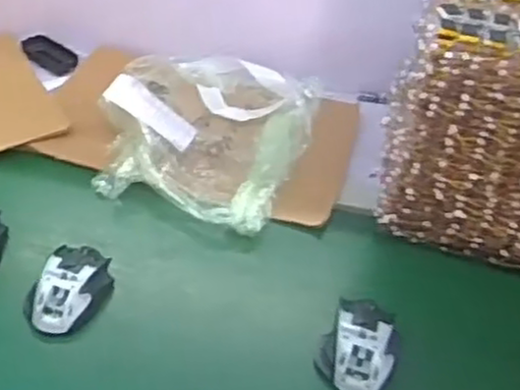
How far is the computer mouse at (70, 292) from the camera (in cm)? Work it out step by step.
Opposite edges: (95, 249), (46, 338)
Physical span ≈ 10.9 cm
Span in pixels = √((95 - 46)² + (338 - 249)²) = 102 px
Focal length ≈ 720 px
Depth = focal length × physical span / span in pixels = 720 × 10.9 / 102 = 76.9 cm
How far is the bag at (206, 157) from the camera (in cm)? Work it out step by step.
Opposite edges: (103, 95), (303, 152)
Physical span ≈ 29.0 cm
Span in pixels = √((303 - 103)² + (152 - 95)²) = 208 px
Depth = focal length × physical span / span in pixels = 720 × 29.0 / 208 = 100.4 cm
